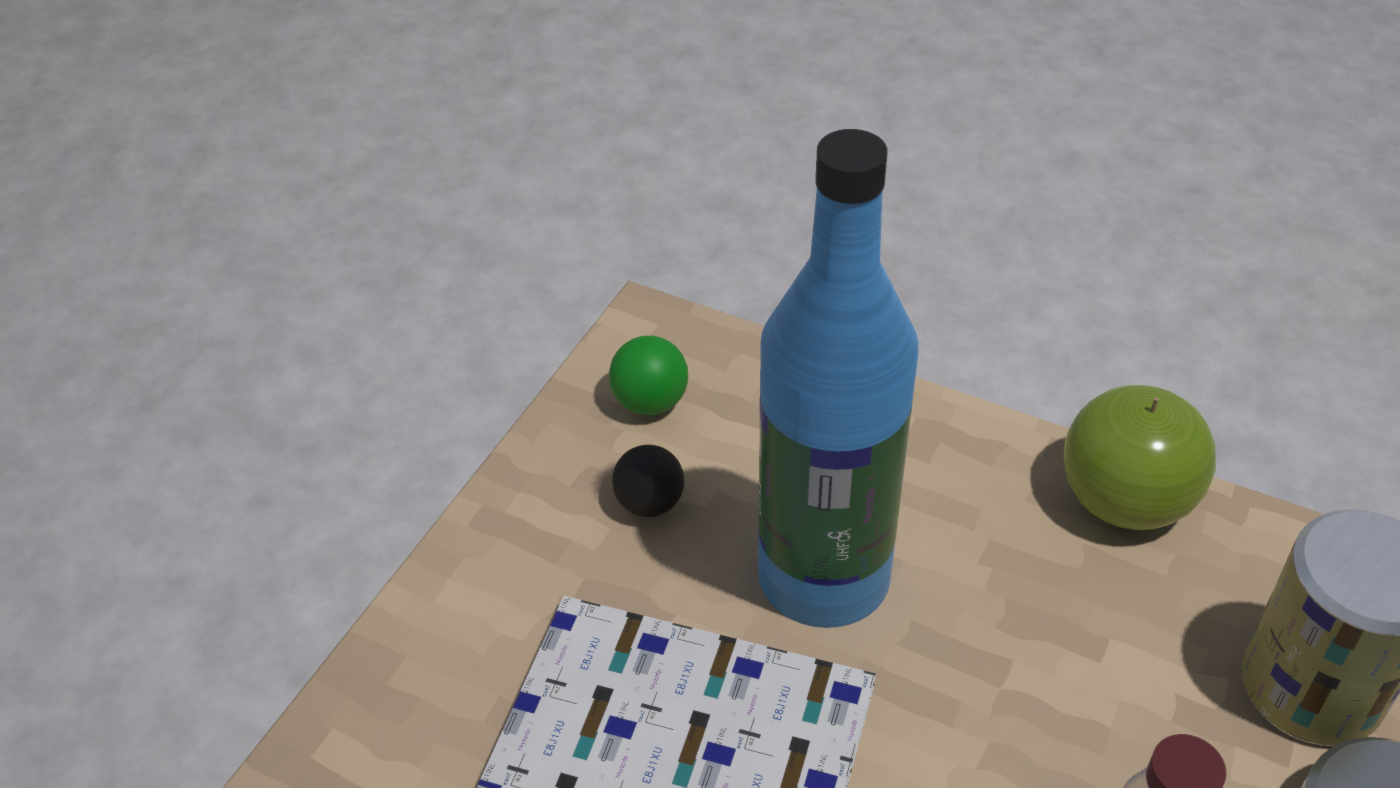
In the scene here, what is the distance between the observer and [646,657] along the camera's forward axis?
78.6 cm

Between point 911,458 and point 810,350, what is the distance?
245 mm

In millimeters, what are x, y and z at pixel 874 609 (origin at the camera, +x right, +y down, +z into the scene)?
(98, 121, 816)

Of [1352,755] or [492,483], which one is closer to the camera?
[1352,755]

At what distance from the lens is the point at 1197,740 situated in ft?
2.009

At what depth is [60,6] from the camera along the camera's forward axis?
2748 millimetres

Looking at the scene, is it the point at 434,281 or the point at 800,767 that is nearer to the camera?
the point at 800,767

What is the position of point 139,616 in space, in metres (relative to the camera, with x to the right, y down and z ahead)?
(-0.689, 0.273, 1.786)

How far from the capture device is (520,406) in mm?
2013

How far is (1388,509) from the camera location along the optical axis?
1.856 m

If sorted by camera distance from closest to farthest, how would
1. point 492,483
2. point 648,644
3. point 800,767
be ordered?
1. point 800,767
2. point 648,644
3. point 492,483

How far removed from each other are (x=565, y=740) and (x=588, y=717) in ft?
0.057

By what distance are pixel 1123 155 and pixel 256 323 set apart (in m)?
1.390

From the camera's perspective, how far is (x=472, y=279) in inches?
86.42

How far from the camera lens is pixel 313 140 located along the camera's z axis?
2.443 metres

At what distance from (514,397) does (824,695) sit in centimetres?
130.8

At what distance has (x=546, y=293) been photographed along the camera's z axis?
2.170 meters

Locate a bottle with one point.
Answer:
[835,404]
